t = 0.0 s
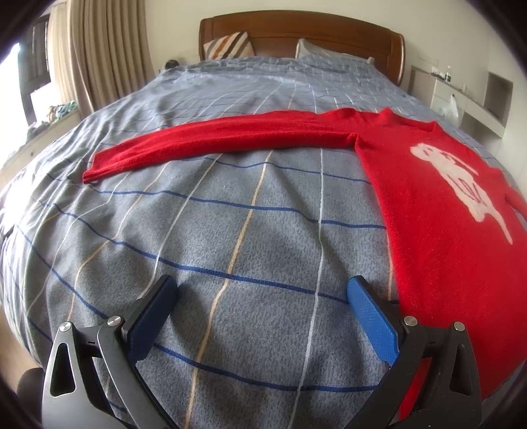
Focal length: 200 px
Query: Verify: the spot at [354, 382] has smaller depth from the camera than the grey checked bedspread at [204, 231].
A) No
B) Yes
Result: B)
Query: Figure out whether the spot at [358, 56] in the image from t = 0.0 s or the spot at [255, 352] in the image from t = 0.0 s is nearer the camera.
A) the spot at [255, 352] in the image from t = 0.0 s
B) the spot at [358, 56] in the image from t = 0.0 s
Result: A)
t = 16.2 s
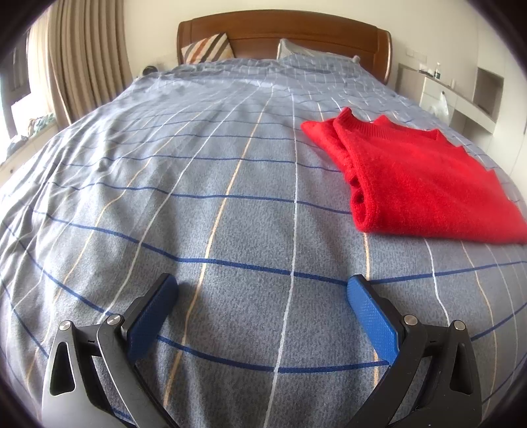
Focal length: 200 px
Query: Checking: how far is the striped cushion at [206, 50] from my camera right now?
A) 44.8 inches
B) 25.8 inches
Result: A)
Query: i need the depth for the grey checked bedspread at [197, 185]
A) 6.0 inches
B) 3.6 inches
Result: A)
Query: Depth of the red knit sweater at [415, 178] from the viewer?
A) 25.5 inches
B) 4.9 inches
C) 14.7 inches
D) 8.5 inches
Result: B)
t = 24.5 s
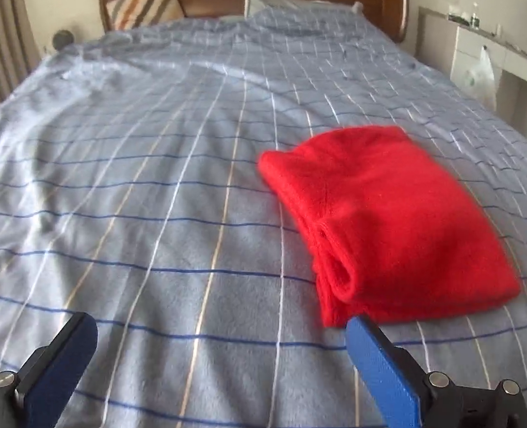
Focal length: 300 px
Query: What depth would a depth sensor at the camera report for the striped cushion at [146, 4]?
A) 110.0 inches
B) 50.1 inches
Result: B)
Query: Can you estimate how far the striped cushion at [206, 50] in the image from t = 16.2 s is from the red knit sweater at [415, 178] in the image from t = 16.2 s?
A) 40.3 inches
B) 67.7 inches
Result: B)
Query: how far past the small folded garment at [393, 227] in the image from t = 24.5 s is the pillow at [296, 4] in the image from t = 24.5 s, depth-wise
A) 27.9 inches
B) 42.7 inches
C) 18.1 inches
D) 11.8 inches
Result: B)
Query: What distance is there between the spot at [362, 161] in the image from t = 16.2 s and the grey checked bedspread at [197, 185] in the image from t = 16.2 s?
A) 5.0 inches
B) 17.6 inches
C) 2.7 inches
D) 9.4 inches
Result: A)
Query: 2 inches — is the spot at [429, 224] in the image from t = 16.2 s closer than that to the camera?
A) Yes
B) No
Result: B)
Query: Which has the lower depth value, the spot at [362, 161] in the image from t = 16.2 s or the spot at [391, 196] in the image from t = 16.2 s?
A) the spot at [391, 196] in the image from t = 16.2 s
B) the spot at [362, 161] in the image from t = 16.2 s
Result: A)
